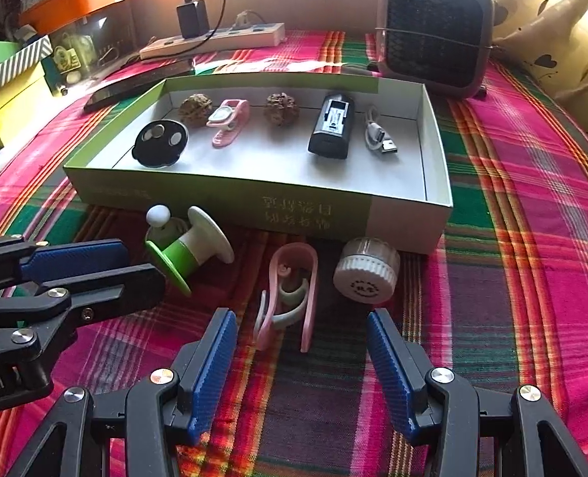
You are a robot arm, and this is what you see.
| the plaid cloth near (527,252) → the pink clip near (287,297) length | 14.3 centimeters |
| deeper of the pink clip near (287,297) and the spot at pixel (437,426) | The pink clip near (287,297) |
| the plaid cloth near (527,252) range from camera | 14.7 centimeters |
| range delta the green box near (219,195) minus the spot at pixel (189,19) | -25.0 centimeters |
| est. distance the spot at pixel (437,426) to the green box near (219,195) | 13.4 centimeters |
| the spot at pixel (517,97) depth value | 29.4 centimeters |
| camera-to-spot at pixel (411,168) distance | 19.4 centimeters |
